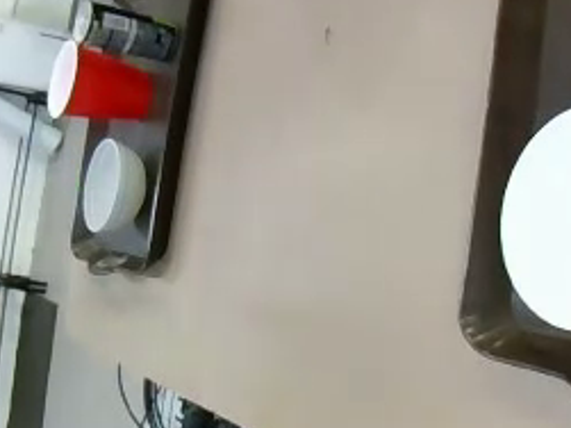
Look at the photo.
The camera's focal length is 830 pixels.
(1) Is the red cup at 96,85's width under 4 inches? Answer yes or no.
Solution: Yes.
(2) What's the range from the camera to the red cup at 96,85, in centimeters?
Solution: Estimated at 95.5 centimeters.
